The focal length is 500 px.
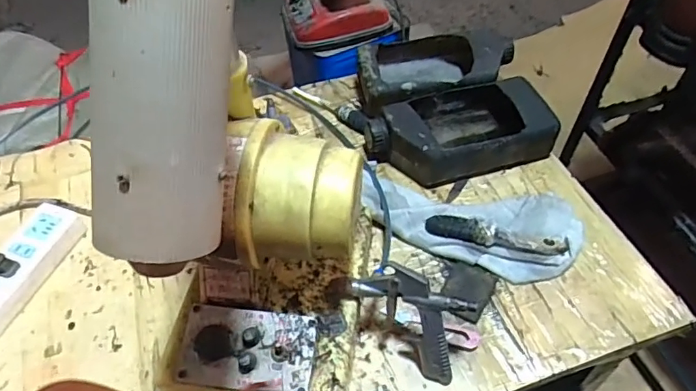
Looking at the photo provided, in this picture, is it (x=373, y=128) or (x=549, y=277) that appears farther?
(x=373, y=128)

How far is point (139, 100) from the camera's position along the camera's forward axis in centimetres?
22.1

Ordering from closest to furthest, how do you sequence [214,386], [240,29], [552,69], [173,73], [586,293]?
[173,73] → [214,386] → [586,293] → [552,69] → [240,29]

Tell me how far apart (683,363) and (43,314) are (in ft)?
3.752

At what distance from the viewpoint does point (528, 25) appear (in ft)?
5.362

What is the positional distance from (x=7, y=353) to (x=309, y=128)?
1.421ft

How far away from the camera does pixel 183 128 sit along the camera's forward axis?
23.2 cm

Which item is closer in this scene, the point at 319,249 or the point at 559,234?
the point at 319,249

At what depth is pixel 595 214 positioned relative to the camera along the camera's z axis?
597mm

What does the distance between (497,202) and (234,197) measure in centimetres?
36.0

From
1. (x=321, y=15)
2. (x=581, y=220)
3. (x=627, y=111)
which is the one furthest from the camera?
(x=321, y=15)

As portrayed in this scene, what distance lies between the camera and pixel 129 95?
0.722 feet

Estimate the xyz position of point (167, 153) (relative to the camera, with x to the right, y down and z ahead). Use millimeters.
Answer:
(-83, -19, 230)

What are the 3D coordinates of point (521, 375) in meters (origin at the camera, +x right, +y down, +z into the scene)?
(0.166, 0.173, 0.480)

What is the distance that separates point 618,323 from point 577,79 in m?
1.164

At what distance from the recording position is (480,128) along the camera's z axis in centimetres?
68.8

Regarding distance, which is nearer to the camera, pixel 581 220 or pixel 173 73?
pixel 173 73

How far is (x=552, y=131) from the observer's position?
0.615 m

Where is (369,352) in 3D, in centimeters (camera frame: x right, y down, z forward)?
(2.1, 15.6, 49.8)

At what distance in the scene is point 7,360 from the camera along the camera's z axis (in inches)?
19.81

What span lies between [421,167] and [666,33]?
1.178ft

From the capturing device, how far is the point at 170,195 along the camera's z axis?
23.5 cm

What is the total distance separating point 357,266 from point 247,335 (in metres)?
0.131
